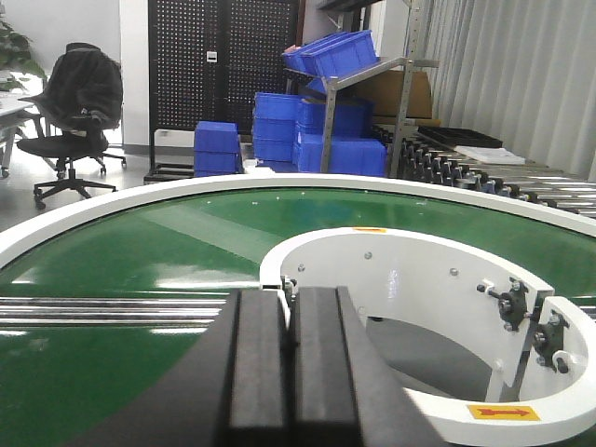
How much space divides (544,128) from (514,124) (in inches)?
11.22

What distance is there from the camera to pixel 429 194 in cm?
161.4

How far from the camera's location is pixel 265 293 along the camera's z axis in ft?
0.38

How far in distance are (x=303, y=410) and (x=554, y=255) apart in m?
1.30

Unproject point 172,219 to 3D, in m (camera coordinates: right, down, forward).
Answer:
(-0.305, 0.041, 1.234)

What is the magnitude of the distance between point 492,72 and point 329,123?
152.0 centimetres

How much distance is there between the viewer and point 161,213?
1267mm

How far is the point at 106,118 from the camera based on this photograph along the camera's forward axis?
350.3 centimetres

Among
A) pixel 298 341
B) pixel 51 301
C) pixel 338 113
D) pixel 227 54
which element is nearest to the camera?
pixel 298 341

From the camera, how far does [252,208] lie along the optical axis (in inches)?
54.51

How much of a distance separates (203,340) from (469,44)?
3.87m

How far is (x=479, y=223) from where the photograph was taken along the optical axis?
1385 mm

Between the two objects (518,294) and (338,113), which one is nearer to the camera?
(518,294)

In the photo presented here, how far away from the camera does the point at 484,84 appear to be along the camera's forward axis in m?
3.29

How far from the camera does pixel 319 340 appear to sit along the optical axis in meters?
0.10

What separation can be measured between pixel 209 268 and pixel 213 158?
283.1cm

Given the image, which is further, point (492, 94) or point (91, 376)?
point (492, 94)

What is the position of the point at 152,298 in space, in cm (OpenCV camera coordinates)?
(-24.2, 17.1, 83.3)

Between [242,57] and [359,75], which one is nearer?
[359,75]

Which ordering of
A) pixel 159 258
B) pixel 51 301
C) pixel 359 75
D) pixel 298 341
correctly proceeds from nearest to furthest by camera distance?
pixel 298 341
pixel 51 301
pixel 159 258
pixel 359 75

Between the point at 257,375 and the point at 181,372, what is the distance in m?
0.01

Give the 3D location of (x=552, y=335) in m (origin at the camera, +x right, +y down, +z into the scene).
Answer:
(0.470, 0.233, 0.818)

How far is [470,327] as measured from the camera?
3.478ft
